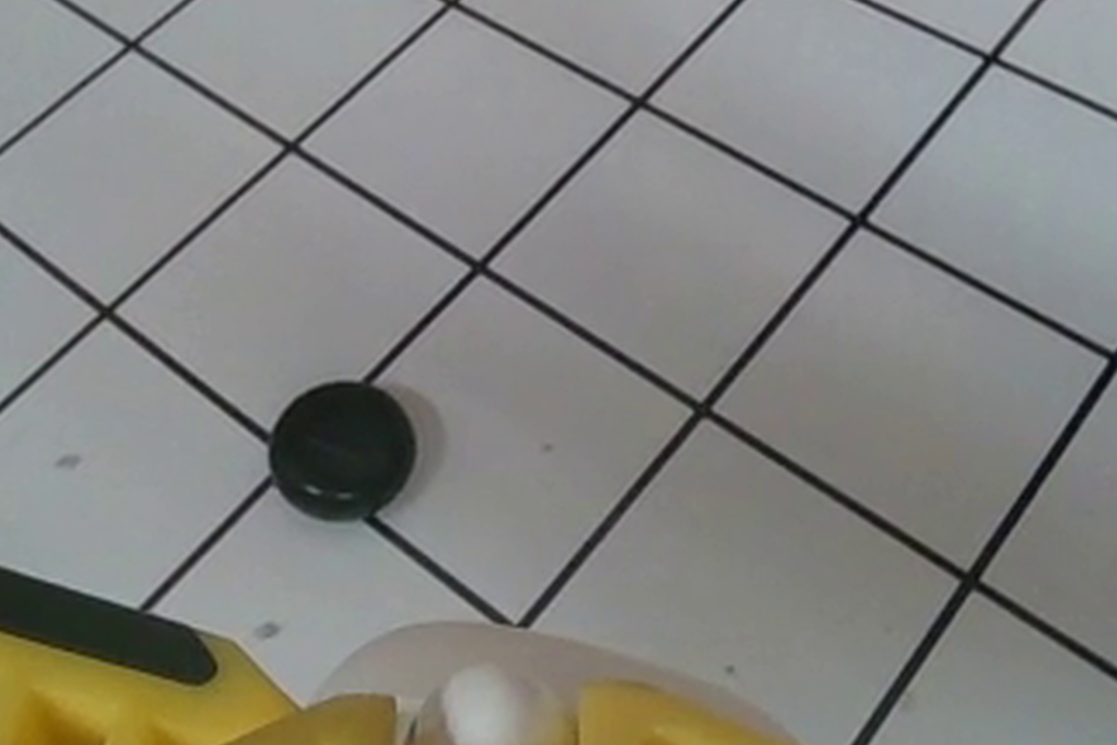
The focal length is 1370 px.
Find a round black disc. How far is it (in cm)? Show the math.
Pixel: (339, 457)
Opposite edges: (270, 451), (415, 451)
Apparent span = 415 - 270 = 145 px
Real span: about 4.8 cm
Distance from the camera = focal length * real span / apparent span = 1370 * 4.8 / 145 = 45.4 cm
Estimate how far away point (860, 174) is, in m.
0.515
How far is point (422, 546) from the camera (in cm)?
44.5
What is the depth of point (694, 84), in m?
0.550
